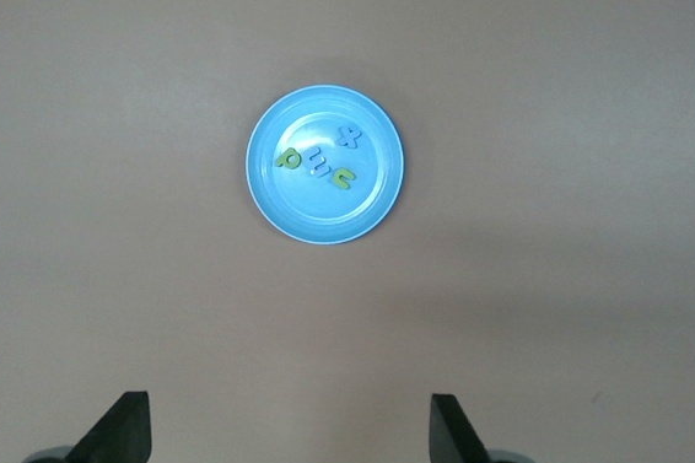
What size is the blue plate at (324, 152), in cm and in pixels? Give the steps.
True size ≈ 19.8 cm
Edges: (269, 108), (380, 220)
Size in pixels = √((380 - 269)² + (220 - 108)²) = 158 px
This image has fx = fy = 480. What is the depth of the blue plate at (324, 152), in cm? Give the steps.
Depth = focal length × true size / size in pixels = 480 × 19.8 / 158 = 60.2 cm
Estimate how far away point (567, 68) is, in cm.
58.7
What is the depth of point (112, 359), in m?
0.680
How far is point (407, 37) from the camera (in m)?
0.591
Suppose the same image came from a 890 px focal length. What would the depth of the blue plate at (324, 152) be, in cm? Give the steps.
Depth = focal length × true size / size in pixels = 890 × 19.8 / 158 = 111.5 cm
